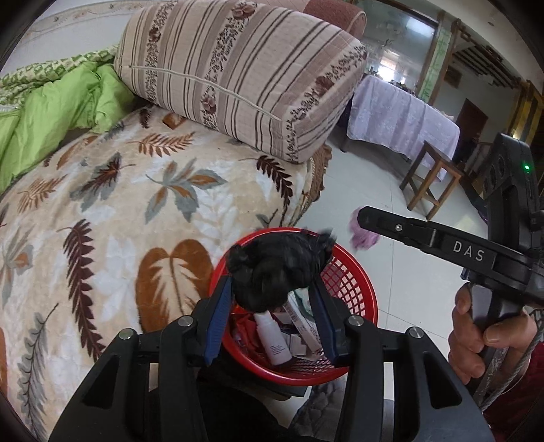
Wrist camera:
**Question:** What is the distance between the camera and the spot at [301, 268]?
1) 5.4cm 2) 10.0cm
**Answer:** 2) 10.0cm

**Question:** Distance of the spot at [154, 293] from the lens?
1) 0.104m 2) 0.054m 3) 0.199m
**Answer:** 3) 0.199m

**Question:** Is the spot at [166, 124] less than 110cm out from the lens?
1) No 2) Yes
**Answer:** 2) Yes

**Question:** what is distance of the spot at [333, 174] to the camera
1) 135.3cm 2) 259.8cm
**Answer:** 1) 135.3cm

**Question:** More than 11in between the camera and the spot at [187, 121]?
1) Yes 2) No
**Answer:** 1) Yes

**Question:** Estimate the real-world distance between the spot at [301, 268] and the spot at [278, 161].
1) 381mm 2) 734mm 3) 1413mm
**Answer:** 1) 381mm

